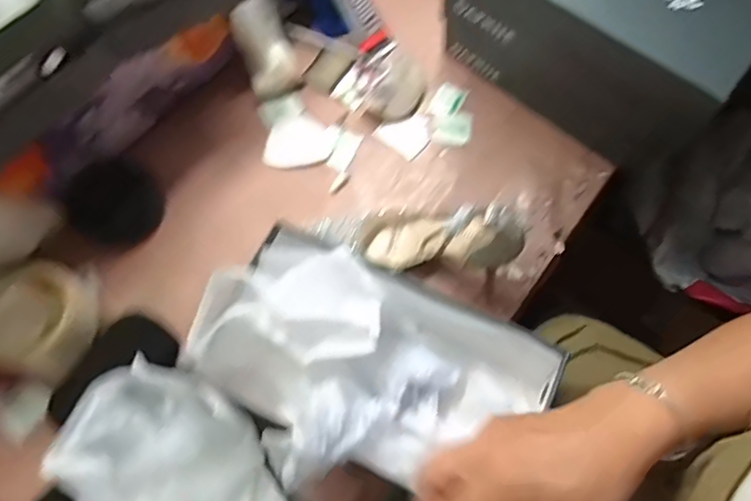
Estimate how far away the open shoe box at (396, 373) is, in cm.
48.4
